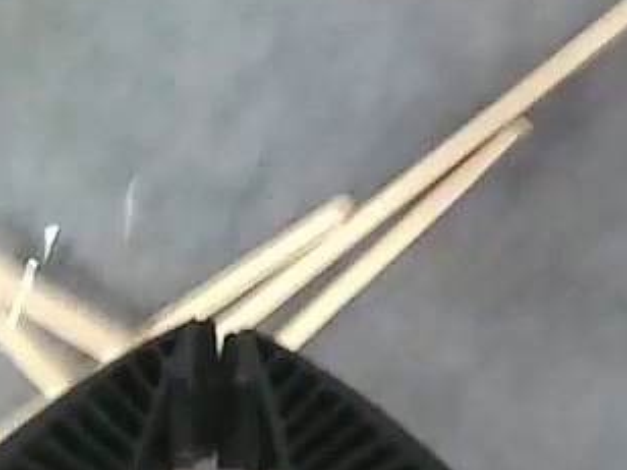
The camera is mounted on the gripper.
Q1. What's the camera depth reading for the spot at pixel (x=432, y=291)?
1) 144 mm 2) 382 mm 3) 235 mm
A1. 3

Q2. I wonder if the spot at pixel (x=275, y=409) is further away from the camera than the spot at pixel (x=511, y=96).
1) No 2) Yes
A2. 1

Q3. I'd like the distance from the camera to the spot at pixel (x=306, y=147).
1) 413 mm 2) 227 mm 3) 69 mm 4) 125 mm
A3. 2

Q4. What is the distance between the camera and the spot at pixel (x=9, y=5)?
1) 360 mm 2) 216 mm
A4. 2

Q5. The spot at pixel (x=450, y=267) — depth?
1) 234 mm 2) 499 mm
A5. 1

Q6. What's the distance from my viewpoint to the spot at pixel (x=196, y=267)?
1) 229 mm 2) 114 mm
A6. 1

